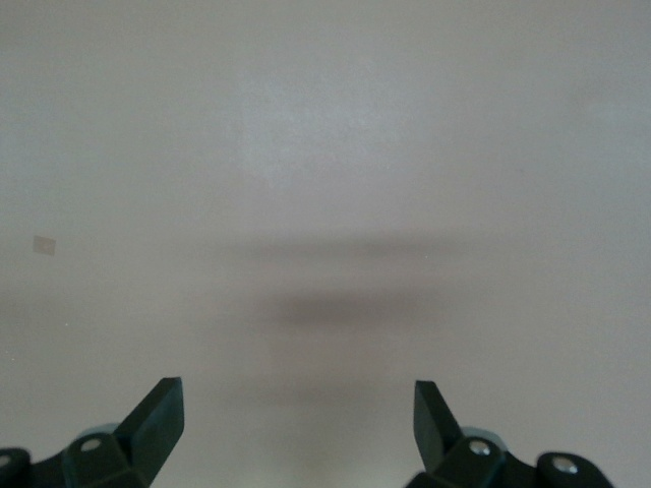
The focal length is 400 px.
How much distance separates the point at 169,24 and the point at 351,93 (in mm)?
248

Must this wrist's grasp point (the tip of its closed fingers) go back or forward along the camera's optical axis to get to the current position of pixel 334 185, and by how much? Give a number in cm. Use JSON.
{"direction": "forward", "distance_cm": 36.5}

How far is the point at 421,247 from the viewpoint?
21.32 inches

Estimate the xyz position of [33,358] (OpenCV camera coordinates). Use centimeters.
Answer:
(-43.0, 16.4, 56.8)

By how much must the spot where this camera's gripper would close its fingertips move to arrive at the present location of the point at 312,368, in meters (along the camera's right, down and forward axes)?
(-0.011, 0.118, 0.404)

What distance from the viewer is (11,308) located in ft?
1.82

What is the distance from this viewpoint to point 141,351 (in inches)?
22.26

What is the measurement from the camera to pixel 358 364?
1.859 feet

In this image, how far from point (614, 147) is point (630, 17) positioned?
16.0 cm

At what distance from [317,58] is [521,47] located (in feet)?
0.86

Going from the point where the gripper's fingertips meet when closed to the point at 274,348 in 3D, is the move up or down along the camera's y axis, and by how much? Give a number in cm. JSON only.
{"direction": "down", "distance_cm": 8.7}

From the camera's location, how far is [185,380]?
0.57m

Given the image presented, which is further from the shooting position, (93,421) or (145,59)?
(93,421)

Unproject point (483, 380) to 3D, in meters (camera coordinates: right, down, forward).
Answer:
(0.226, 0.197, 0.569)

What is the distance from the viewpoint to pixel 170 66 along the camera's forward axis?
19.90 inches

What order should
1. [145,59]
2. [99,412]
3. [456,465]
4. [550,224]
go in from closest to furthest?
[456,465], [145,59], [550,224], [99,412]

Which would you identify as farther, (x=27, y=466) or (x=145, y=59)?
(x=145, y=59)

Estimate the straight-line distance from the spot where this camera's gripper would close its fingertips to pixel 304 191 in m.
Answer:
0.39

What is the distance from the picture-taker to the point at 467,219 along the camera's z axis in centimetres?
53.6

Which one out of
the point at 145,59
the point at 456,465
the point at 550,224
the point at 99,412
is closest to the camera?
the point at 456,465

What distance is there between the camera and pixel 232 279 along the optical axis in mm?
548

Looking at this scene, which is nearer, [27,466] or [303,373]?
[27,466]

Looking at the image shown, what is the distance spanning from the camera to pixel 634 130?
517 mm

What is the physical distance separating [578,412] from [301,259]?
0.47 meters

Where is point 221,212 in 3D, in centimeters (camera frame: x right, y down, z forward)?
(-14.5, -4.4, 53.4)

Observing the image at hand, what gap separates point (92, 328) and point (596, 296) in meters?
0.72

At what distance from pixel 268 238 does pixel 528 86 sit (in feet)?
1.30
